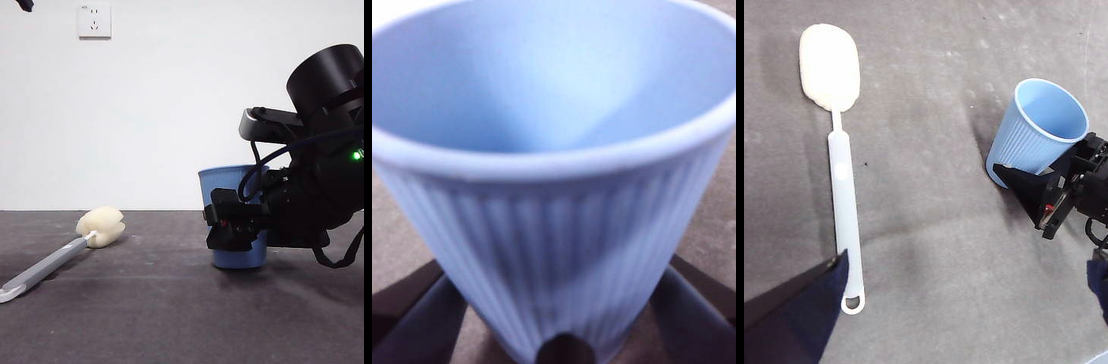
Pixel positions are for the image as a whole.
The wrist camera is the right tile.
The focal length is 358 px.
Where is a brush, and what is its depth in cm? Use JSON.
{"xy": [842, 196], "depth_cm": 31.5}
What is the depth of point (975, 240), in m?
0.38
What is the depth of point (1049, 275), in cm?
40.2
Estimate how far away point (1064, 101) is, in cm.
38.3
